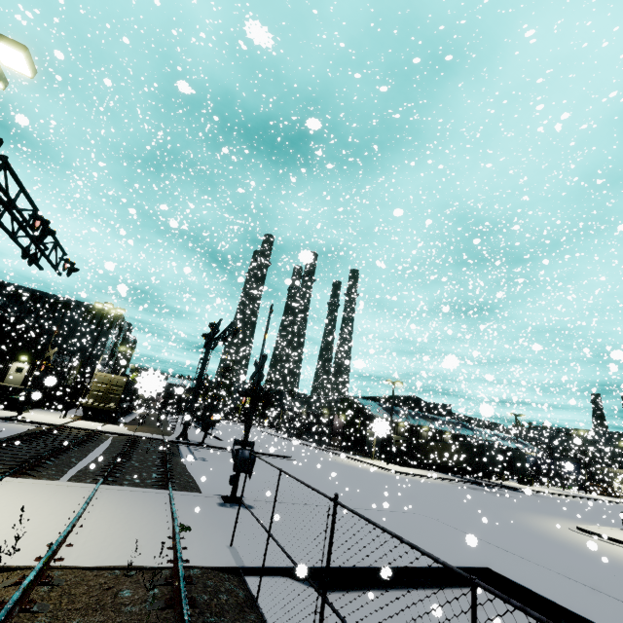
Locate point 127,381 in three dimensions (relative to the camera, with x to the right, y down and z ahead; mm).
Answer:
(-17692, 6675, 29875)

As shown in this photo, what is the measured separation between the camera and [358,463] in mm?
35312

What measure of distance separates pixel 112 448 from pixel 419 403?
46381mm

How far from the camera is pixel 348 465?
3125 cm

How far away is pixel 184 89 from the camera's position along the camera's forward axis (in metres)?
3.71

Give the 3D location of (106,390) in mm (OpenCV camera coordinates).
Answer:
(-18665, 7227, 28375)

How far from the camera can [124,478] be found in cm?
1155

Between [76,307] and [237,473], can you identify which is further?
[76,307]

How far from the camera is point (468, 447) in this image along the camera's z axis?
122 feet

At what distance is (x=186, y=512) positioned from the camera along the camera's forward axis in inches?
344

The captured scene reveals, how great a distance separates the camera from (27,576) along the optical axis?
4.43m

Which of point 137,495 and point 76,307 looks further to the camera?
point 76,307

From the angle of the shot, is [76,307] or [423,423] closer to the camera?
[423,423]

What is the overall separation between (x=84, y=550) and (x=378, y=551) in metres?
6.87

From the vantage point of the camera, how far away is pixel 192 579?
17.7 feet

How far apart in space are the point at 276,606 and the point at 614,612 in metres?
8.10

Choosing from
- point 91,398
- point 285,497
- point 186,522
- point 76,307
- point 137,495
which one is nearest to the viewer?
point 186,522

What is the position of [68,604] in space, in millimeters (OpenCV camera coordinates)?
(-3381, 4085, 4336)

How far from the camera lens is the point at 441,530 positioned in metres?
11.9

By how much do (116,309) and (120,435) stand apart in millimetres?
11646

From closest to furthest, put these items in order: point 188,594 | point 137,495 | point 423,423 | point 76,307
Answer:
point 188,594
point 137,495
point 423,423
point 76,307

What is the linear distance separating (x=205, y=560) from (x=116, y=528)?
236 centimetres

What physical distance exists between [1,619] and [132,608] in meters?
1.55
